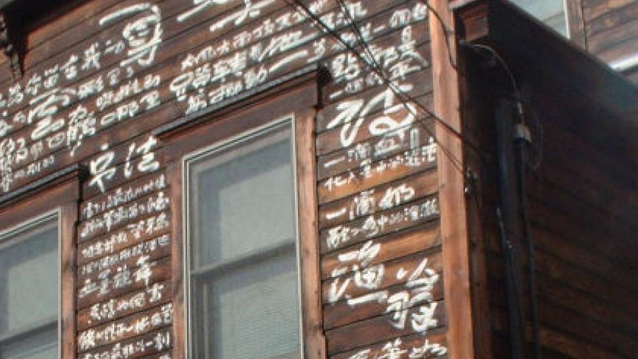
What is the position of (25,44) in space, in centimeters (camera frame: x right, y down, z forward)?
(-246, -113, 1282)

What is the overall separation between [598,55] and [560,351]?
5397 millimetres

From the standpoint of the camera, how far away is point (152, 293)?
36.1 ft

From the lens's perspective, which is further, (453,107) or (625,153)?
(625,153)

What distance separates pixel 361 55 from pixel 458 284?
1809 mm

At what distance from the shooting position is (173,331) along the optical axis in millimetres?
10692

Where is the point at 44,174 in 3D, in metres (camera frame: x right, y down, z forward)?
(-2.18, -0.04, 12.18)

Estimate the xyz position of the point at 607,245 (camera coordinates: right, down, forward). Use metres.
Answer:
(1.99, 0.45, 10.69)

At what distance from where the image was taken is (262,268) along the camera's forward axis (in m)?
10.4

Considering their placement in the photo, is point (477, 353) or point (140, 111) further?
point (140, 111)

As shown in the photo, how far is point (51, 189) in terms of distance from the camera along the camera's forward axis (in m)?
12.0

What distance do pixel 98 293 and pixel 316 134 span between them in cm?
234

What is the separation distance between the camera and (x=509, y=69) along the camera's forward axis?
9.90m

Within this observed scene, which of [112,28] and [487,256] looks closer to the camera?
[487,256]

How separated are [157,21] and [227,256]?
2119 mm

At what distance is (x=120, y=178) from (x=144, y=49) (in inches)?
40.2

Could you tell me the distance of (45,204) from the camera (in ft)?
39.5

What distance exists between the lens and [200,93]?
11.1 m

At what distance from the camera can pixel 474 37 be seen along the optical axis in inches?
376

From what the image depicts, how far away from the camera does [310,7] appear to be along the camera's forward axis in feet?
34.5

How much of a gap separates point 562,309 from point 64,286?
12.9 feet
